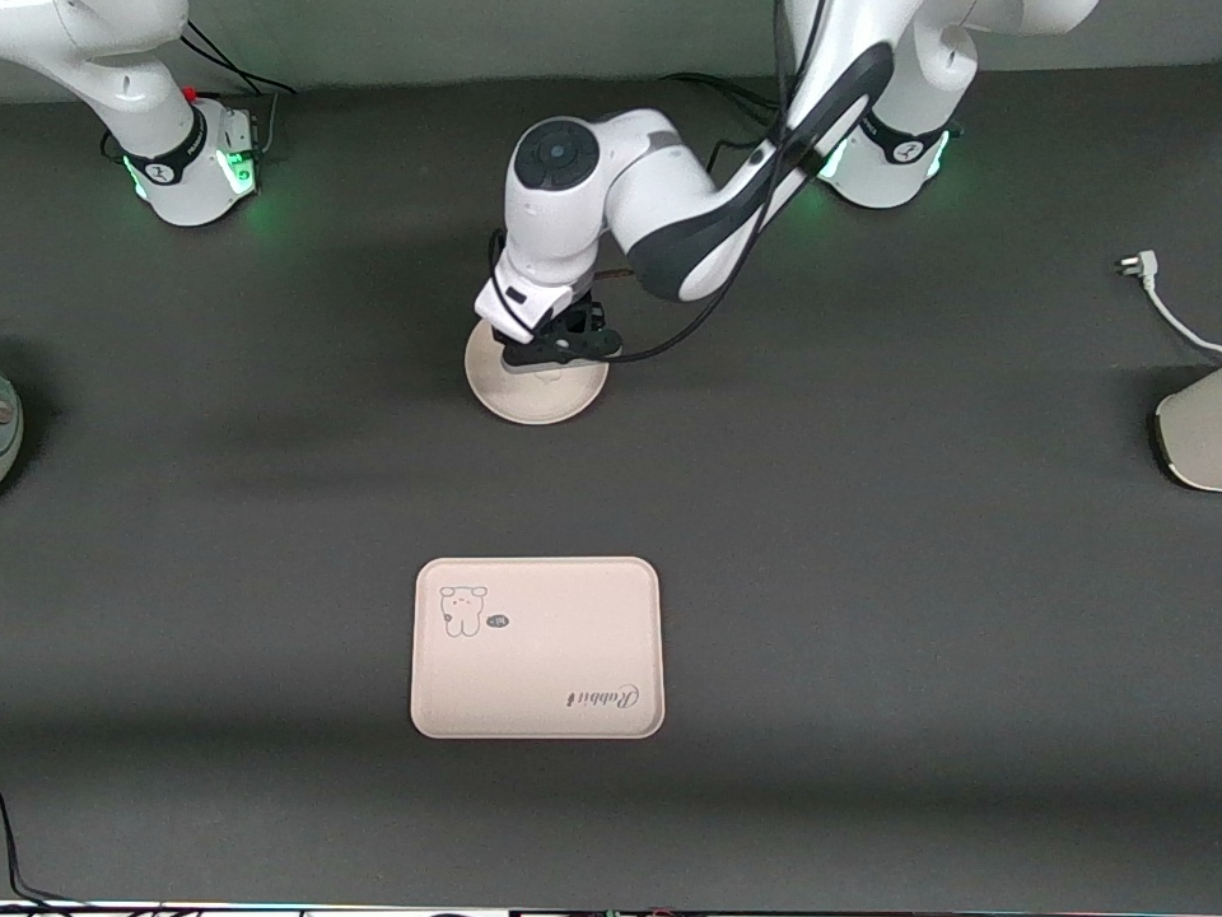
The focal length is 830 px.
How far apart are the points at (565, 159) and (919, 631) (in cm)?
72.4
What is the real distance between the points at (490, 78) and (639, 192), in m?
0.753
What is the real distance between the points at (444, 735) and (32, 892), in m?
0.501
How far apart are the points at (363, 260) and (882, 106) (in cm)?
74.4
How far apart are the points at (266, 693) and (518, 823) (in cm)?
34.2
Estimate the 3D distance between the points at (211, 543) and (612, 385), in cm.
57.5
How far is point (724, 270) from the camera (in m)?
0.711
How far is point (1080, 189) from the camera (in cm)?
122.4
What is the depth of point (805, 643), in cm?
101.4
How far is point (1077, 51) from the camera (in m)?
1.289
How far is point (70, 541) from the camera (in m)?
1.103
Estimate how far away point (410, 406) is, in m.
1.152
